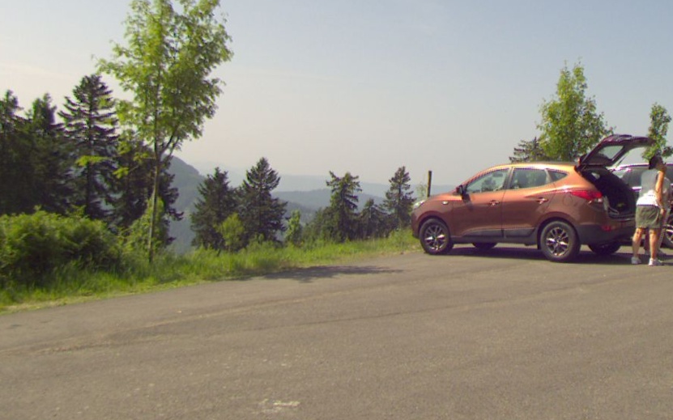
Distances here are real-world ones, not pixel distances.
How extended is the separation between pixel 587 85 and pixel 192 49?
16.2m

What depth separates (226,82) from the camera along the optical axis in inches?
525

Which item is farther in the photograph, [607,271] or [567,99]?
[567,99]

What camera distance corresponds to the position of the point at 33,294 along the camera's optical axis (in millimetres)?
10848

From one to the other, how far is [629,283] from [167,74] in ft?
24.6

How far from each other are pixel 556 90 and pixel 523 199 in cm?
1322

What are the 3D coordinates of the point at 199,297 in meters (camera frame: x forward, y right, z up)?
(10.20, -1.68, -1.04)

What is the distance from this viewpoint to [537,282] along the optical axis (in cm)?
1054

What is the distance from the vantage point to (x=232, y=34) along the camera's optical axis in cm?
1307

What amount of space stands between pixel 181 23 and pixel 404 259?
17.5 feet

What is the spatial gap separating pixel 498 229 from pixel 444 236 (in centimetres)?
126

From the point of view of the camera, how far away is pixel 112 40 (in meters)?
13.0

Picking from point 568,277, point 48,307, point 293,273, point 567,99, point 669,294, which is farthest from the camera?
point 567,99

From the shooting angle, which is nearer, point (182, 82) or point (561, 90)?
point (182, 82)

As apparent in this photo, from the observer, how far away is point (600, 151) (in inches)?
543

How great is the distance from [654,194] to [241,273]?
22.0 feet

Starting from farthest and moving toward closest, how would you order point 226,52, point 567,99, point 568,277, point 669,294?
point 567,99, point 226,52, point 568,277, point 669,294

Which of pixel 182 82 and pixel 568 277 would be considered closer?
pixel 568 277

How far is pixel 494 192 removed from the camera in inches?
555

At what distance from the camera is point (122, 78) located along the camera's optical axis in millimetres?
13110

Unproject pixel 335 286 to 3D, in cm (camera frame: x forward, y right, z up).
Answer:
(1089, 1, -97)

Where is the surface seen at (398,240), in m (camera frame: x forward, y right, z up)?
(17.60, 1.39, -0.65)

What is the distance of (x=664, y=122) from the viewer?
31.5 meters
